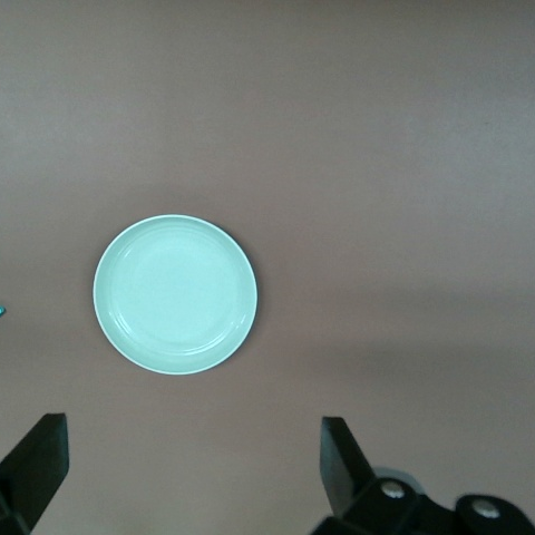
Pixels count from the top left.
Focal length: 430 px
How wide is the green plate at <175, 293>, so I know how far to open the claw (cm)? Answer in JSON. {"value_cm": 19.7}
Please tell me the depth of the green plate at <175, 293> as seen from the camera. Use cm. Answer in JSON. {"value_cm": 53.9}
